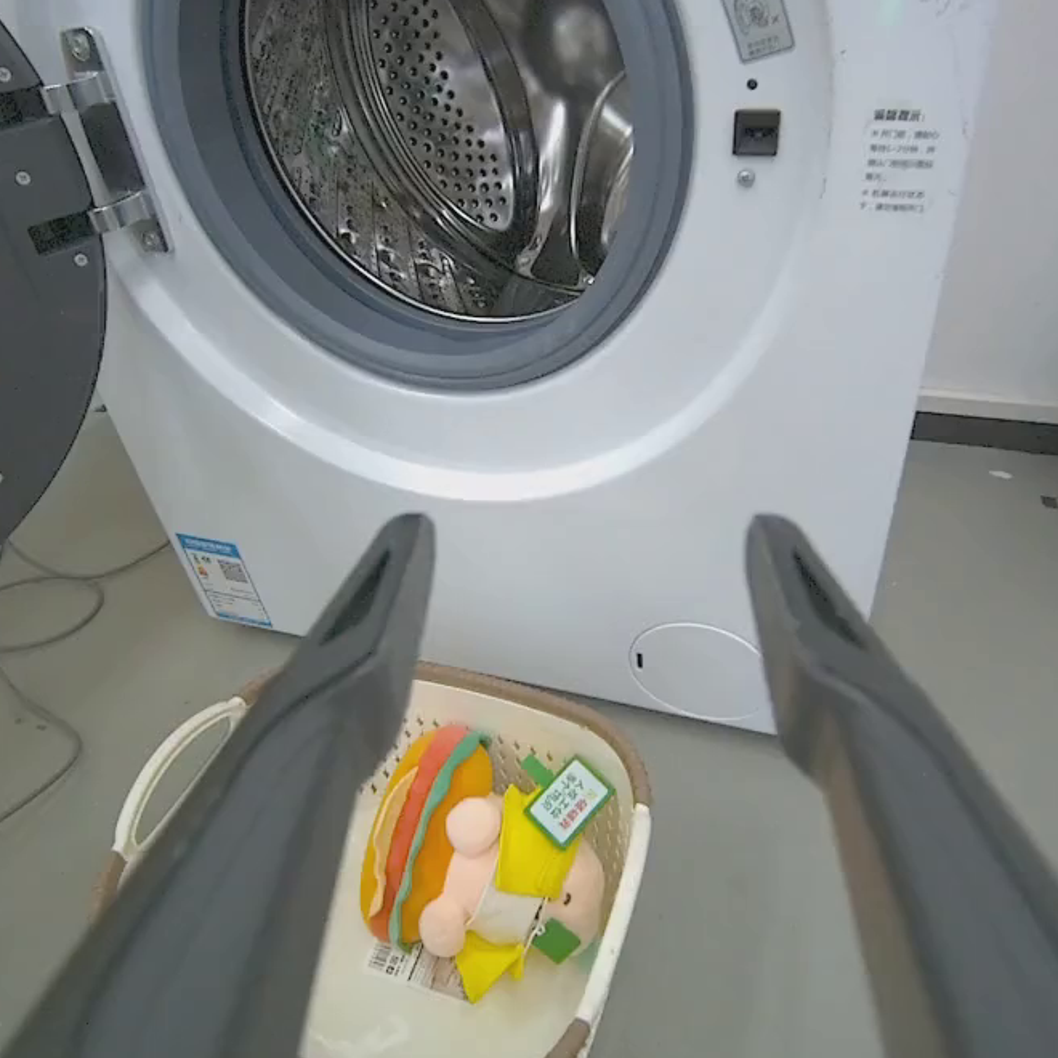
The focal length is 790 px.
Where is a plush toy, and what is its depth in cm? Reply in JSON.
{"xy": [475, 890], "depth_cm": 49.7}
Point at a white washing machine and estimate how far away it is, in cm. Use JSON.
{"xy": [475, 193], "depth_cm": 85.7}
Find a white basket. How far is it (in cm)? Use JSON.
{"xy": [396, 1026], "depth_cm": 50.7}
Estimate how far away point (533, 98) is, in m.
0.783
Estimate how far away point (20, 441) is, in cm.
51.3
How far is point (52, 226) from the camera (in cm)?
49.3
